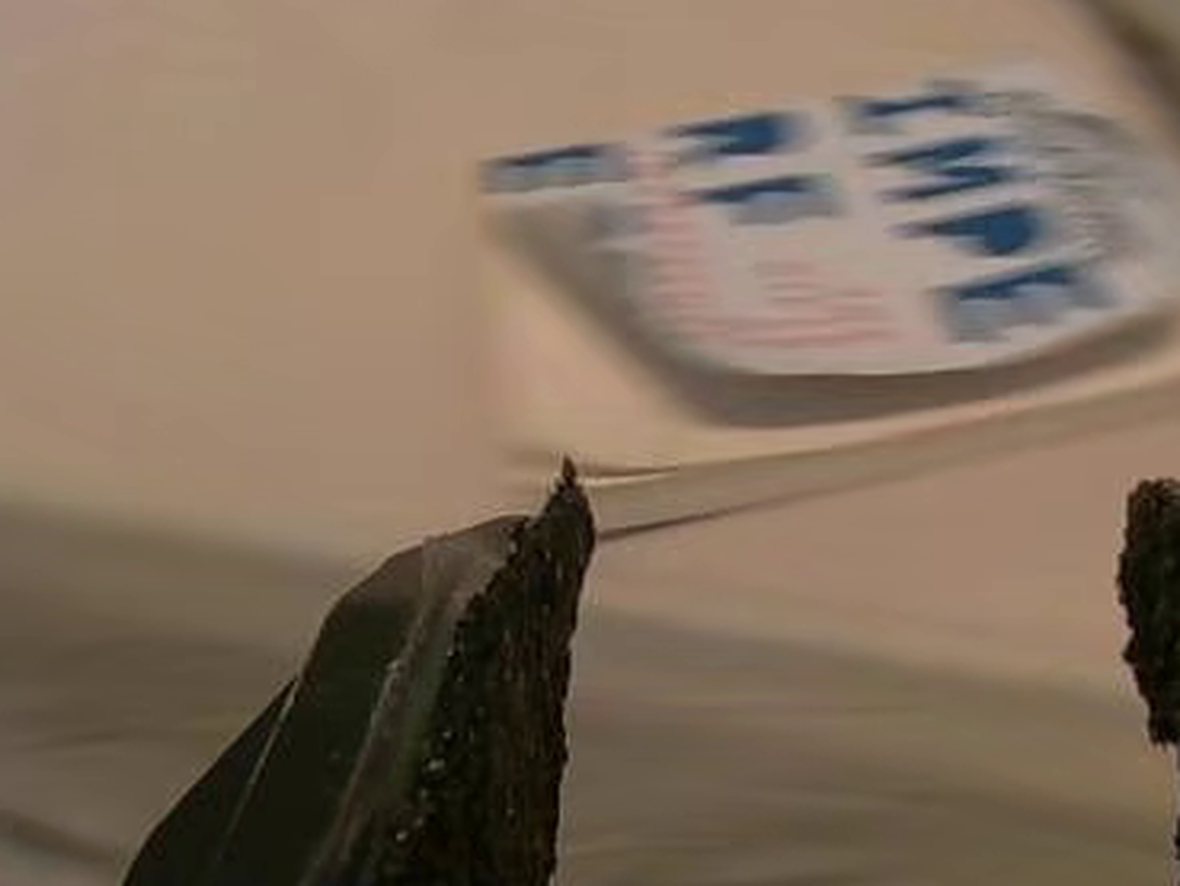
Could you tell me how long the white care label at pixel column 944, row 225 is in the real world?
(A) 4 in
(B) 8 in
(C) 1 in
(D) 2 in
(B) 8 in
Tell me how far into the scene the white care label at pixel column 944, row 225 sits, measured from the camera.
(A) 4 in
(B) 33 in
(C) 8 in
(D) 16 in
(D) 16 in
